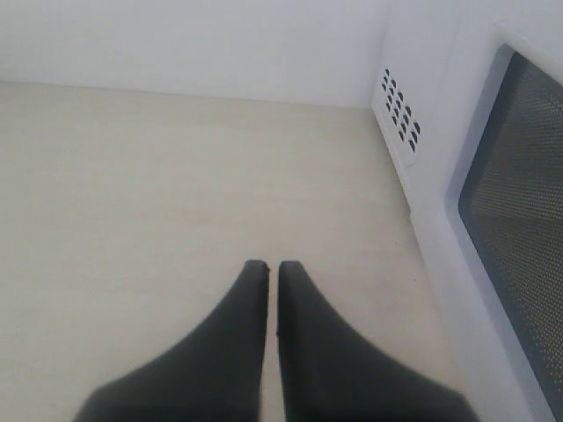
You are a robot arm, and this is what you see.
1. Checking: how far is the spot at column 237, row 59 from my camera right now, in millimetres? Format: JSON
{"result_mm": 621}
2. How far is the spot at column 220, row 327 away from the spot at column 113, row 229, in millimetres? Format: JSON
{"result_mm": 357}
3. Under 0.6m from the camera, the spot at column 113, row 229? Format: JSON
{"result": true}
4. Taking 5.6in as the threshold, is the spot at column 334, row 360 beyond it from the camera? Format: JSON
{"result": false}
